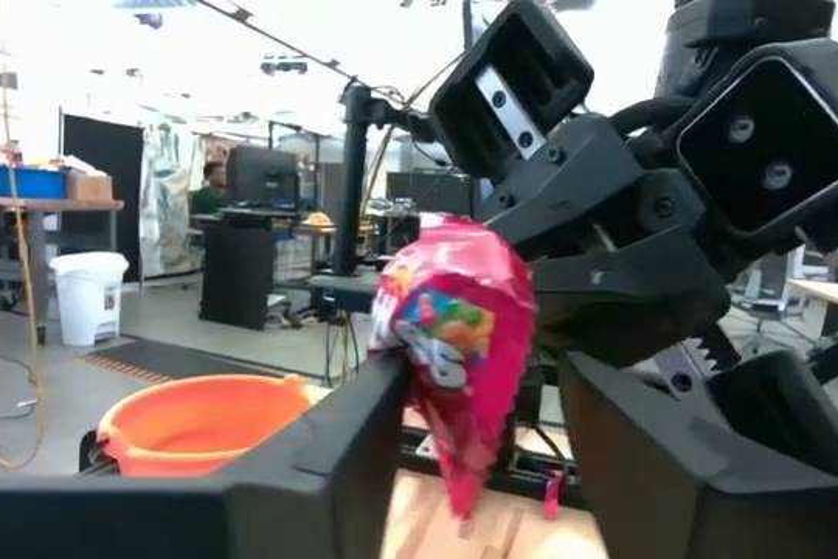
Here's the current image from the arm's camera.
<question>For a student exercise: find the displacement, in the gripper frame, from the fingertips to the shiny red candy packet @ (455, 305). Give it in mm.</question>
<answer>left 7mm / up 18mm / back 5mm</answer>
